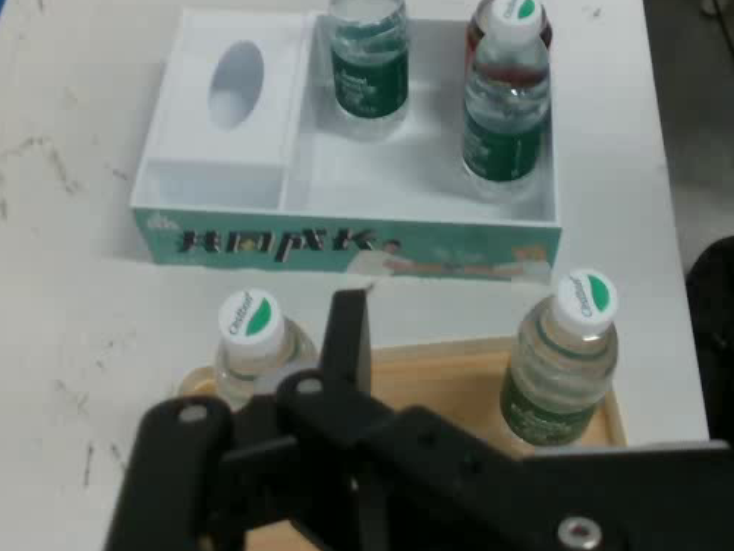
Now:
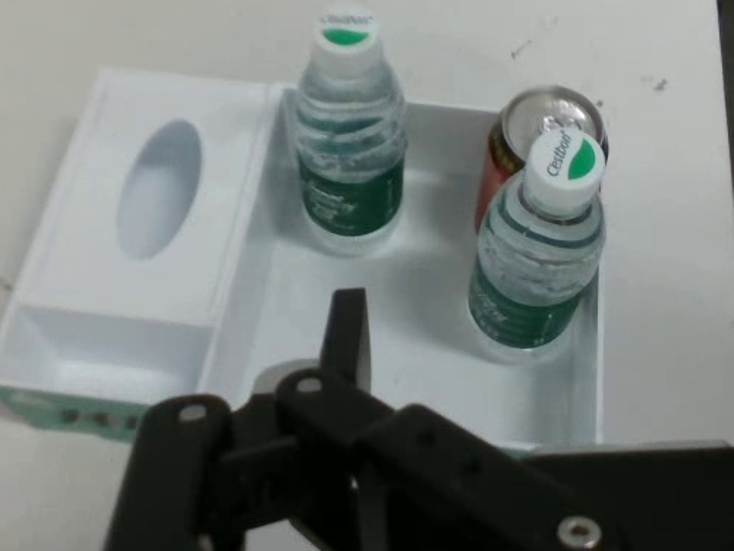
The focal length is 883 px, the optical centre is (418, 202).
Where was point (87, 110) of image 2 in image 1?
[178, 38]
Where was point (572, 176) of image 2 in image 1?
[520, 17]
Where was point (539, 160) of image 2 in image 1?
[498, 10]
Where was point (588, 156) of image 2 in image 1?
[530, 6]
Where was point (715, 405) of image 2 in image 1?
[647, 219]
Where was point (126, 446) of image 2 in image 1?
[223, 270]
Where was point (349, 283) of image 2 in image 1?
[373, 158]
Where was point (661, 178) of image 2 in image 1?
[600, 75]
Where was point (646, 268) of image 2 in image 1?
[592, 136]
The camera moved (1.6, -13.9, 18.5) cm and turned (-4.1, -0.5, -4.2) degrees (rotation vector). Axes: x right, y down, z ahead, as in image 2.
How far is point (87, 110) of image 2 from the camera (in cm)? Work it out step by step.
Same point in image 1: (178, 38)
Lens distortion: small
With the camera's turn undone = (178, 38) rotated by (4.1, 0.5, 4.2) degrees = (197, -45)
Parallax in y = -45 − 110 = -155 px
Pixels from centre = -45 − 202 = -247 px
Depth = (focal length × move down − pixels from centre × move ahead) / parallax = (883 × (-13.9) − (-247) × 18.5) / (-155) = (-12273.7 − (-4569.5)) / (-155) = -7704.2 / (-155) = 49.7 cm
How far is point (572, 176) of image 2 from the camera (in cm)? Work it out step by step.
Same point in image 1: (520, 17)
Lens distortion: small
With the camera's turn undone = (520, 17) rotated by (4.1, 0.5, 4.2) degrees = (546, -42)
Parallax in y = -42 − 176 = -218 px
Pixels from centre = -42 − 202 = -244 px
Depth = (focal length × move down − pixels from centre × move ahead) / parallax = (883 × (-13.9) − (-244) × 18.5) / (-218) = (-12273.7 − (-4514)) / (-218) = -7759.7 / (-218) = 35.6 cm
